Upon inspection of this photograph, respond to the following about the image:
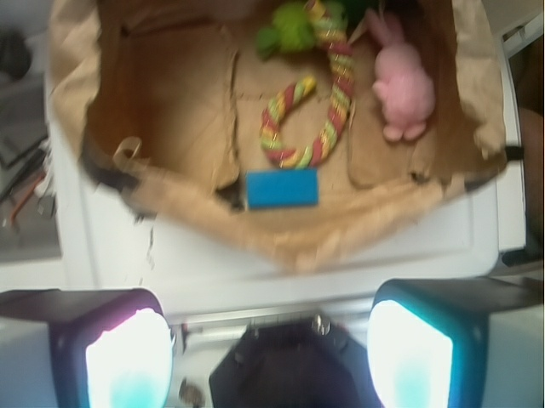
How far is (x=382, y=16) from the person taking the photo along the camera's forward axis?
21.3 cm

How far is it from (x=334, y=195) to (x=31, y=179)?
0.422 metres

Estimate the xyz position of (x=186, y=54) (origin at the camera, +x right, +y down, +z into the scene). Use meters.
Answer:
(-0.066, -0.140, 0.251)

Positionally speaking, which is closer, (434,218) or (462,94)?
(462,94)

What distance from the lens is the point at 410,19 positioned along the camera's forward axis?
0.220 meters

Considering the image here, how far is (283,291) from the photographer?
10.14 inches

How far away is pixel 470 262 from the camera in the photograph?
253mm

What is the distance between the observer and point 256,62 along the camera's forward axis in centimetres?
25.5

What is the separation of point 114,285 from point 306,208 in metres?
0.194

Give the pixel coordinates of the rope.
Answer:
(334,120)

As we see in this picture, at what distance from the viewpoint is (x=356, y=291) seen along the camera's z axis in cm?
25.4

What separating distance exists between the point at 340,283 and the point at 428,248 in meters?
0.089

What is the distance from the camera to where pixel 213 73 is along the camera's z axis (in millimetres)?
252

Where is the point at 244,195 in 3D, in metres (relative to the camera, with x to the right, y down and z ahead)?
(-0.012, -0.010, 0.253)

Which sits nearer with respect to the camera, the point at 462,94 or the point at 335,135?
the point at 462,94

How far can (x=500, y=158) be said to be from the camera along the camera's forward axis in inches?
5.28

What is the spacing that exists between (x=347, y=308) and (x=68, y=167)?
0.294 metres

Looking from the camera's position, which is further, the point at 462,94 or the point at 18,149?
the point at 18,149
